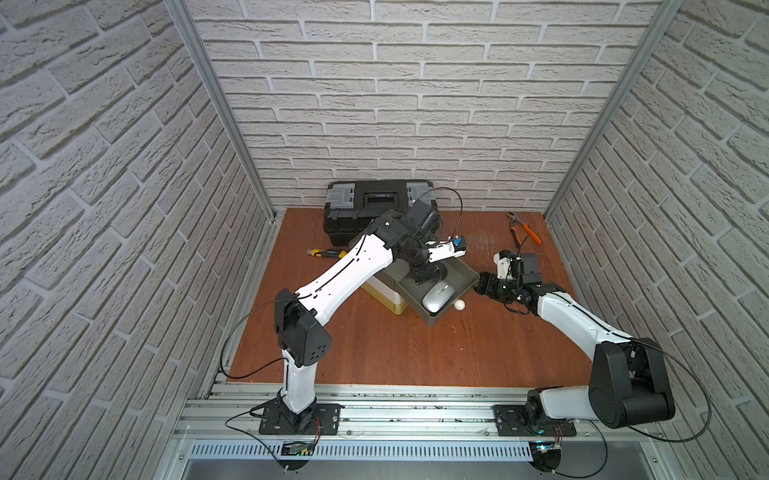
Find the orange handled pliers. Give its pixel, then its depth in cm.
(513, 221), 120.7 cm
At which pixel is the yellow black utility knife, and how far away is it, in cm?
(317, 253), 108.7 cm
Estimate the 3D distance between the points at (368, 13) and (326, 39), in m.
0.130
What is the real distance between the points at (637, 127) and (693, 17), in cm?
24.4
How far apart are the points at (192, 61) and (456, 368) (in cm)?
112.7
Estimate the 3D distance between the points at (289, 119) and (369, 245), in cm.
65.8
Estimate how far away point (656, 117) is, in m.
0.749
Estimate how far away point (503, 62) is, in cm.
81.7
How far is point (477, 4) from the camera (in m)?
0.711
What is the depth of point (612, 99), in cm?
87.0
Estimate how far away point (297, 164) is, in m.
1.085
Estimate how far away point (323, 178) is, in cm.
113.4
